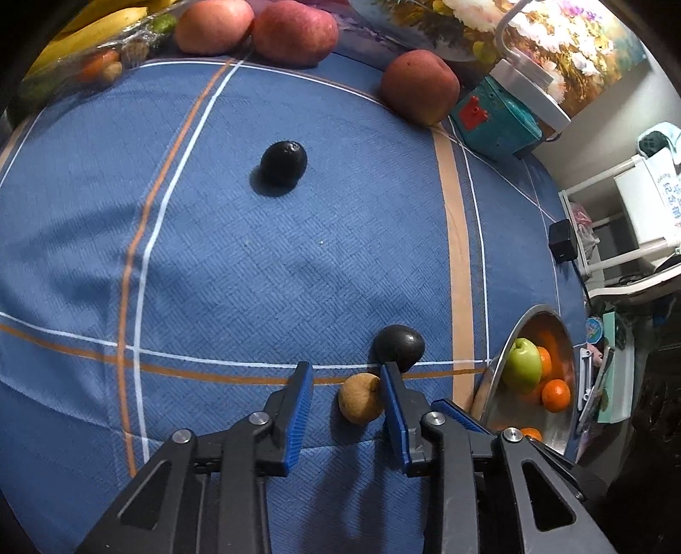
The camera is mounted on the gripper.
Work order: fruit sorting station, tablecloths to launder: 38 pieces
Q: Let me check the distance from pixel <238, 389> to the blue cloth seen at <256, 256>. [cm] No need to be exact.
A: Roughly 7 cm
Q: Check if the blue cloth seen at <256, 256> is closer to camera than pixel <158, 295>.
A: No
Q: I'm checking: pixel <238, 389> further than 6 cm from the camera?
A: Yes
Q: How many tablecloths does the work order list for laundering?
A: 38 pieces
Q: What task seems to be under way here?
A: The gripper seems to be picking up a small round brown item from the table.
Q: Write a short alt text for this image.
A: A robot gripper above a blue checked tablecloth with fruit and a metal bowl.
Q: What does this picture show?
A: A two-fingered gripper reaches over a blue tablecloth with a small round brown item and two dark oval items on it, with fruit around the edges and a metal bowl to the right.
